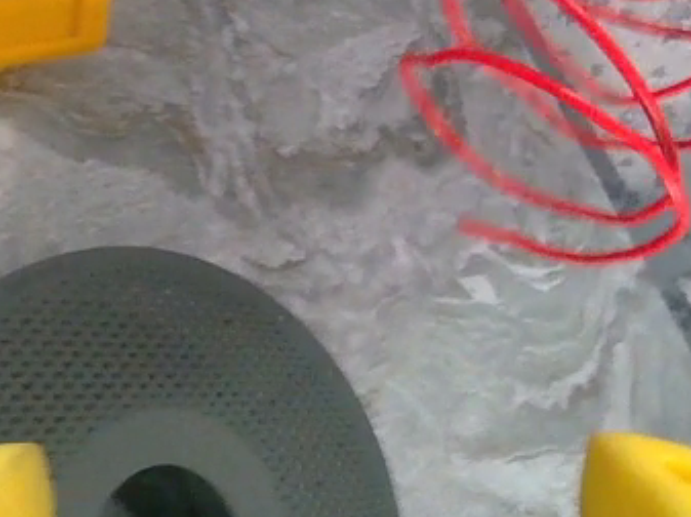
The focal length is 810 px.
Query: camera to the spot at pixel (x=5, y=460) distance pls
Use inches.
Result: Around 3.3 in.
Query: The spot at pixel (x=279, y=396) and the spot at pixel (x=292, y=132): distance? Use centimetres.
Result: Around 19.4 cm.
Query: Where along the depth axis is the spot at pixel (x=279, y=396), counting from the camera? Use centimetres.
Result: Around 29.7 cm.
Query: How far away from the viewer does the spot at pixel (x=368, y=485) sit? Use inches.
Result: Around 12.3 in.
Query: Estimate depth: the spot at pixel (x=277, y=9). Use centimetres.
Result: Around 47.8 cm.
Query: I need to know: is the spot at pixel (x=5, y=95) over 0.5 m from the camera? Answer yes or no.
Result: No.
